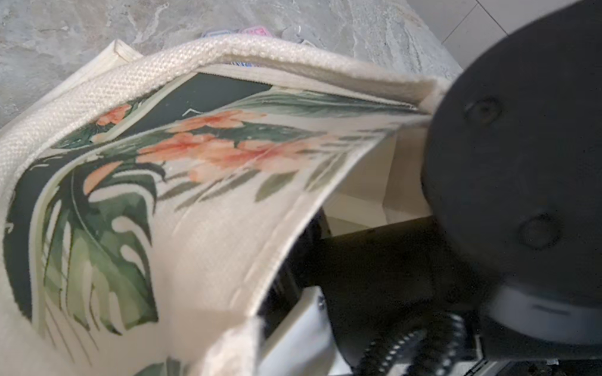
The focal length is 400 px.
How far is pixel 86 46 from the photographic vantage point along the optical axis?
1.402 ft

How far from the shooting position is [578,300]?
8.1cm

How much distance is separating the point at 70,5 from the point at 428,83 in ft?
1.474

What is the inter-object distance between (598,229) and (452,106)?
37 mm

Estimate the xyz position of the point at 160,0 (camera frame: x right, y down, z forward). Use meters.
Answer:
(-0.184, -0.225, 0.517)

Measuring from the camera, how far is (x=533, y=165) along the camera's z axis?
0.302 feet

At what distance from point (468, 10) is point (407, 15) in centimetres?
15.6

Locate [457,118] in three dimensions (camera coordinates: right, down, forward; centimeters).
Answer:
(3.3, -1.4, 10.4)

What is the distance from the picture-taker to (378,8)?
29.16 inches

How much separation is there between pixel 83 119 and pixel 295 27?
48.9 cm

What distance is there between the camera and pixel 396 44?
0.710 m

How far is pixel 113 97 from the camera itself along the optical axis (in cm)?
17.9

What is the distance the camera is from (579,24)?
0.104m

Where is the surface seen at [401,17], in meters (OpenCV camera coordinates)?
(0.150, -0.255, 0.758)

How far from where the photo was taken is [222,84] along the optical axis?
192 mm

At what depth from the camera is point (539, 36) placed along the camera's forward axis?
0.105 metres
